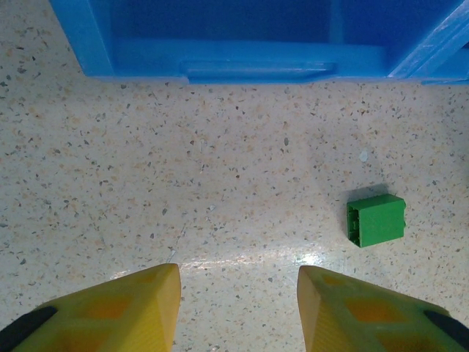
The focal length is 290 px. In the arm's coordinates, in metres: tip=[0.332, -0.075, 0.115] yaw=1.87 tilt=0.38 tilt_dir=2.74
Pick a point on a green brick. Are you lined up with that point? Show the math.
Green brick: pixel (376, 219)
Going straight down, the gripper lands at: (201, 199)
Offset right in the image ≈ 0.127 m
Offset up in the image ≈ -0.020 m
Image right, in the arm's axes = (cos(yaw), sin(yaw)) = (cos(1.87), sin(1.87)) = (-0.295, 0.956)
Image up, in the arm's axes = (-sin(yaw), cos(yaw)) = (-0.956, -0.295)
Move = offset right * image right + offset up * image up = 0.127 * (-0.295, 0.956) + (-0.020) * (-0.956, -0.295) = (-0.018, 0.127) m
Target = tip + move = (0.332, -0.075) + (-0.018, 0.127) = (0.314, 0.052) m
Distance to move = sqrt((-0.018)^2 + 0.127^2) = 0.128 m
Lined up (within 0.02 m)? 0.128 >= 0.02, so no
